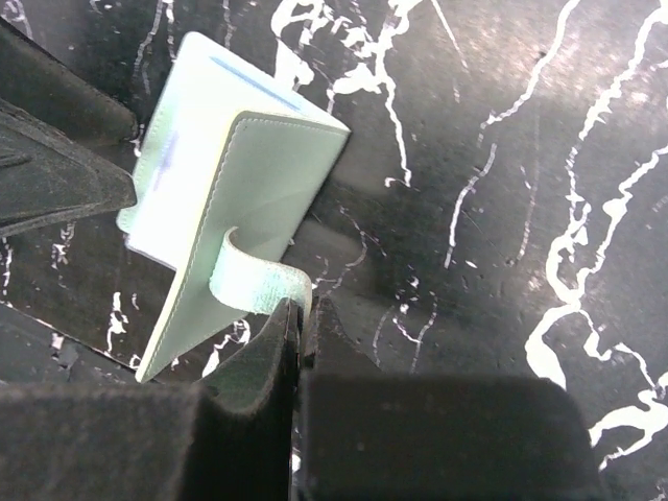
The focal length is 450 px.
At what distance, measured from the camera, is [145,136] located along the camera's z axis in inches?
8.62

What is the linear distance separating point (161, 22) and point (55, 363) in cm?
21.7

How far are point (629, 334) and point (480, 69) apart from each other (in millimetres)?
123

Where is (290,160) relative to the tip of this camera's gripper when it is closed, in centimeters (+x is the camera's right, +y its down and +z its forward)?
(-0.6, -5.1, 1.2)

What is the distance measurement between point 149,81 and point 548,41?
172 mm

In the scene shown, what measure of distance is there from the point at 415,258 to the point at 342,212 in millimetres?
38

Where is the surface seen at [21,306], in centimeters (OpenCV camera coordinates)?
(-19.4, 3.5, 27.7)

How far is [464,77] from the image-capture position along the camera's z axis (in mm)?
176

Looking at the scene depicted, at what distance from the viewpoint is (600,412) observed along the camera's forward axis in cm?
19.6

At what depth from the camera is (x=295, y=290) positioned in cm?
14.5

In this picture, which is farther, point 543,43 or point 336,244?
point 336,244

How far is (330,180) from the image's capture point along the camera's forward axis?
0.201 metres

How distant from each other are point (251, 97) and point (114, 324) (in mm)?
155

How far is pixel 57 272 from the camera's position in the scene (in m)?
0.261

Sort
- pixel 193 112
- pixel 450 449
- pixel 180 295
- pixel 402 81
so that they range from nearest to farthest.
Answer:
pixel 450 449 < pixel 180 295 < pixel 402 81 < pixel 193 112

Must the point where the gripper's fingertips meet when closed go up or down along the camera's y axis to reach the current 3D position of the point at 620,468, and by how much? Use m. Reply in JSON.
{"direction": "down", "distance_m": 0.078}

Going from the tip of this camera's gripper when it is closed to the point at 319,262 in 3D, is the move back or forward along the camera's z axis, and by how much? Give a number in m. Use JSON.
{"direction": "forward", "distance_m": 0.064}

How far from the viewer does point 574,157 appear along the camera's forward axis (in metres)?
0.173

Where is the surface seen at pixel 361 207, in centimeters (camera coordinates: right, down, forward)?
(1.2, -1.9, 20.1)

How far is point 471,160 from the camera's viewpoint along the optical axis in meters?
0.183

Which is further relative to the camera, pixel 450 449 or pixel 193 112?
pixel 193 112

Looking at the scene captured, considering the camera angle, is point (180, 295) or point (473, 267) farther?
point (473, 267)

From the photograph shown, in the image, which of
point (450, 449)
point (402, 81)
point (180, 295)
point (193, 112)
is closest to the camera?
point (450, 449)

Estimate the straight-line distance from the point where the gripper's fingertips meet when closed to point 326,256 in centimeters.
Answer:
6.5

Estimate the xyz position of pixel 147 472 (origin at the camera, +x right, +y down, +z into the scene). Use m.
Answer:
(-0.012, 0.015, 0.029)

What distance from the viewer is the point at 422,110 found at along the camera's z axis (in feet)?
0.600
